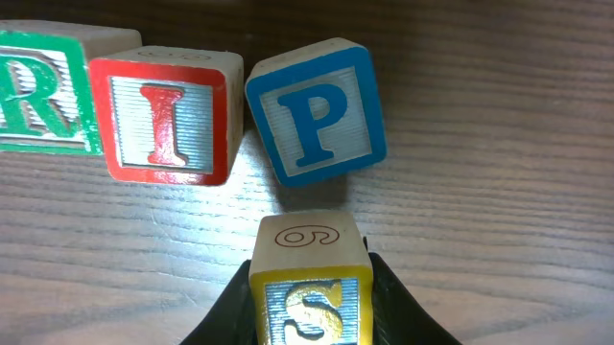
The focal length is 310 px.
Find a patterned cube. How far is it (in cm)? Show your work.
Pixel: (312, 86)
Edge pixels: (259, 129), (377, 94)
Size in pixels = √((377 - 259)² + (129 - 94)²) = 123 px
Actual size ≈ 2.9 cm
Distance from the camera = focal length · actual size / size in pixels = 310 · 2.9 / 123 = 7.3 cm
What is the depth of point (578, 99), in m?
0.108
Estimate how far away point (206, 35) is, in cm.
9.3
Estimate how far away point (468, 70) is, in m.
0.102
